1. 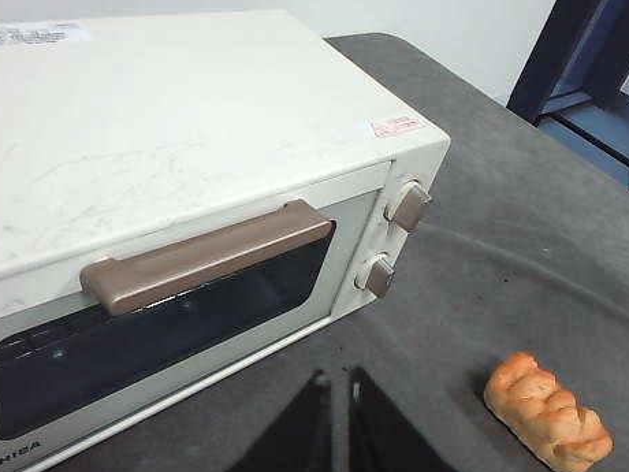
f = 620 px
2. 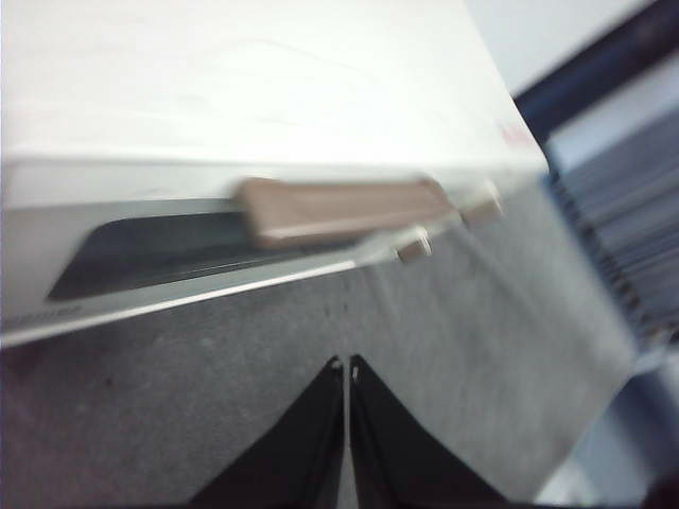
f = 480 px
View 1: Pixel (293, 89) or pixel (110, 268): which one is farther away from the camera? pixel (293, 89)
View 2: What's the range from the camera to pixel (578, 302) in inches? 32.2 inches
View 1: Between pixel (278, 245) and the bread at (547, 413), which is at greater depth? the bread at (547, 413)
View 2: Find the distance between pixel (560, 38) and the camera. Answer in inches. 52.4 inches
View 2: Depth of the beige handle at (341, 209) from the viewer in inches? 8.2 inches
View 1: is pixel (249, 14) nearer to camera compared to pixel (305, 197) no
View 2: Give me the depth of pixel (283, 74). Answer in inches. 7.9 inches
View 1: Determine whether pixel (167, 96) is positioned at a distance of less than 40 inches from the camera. yes
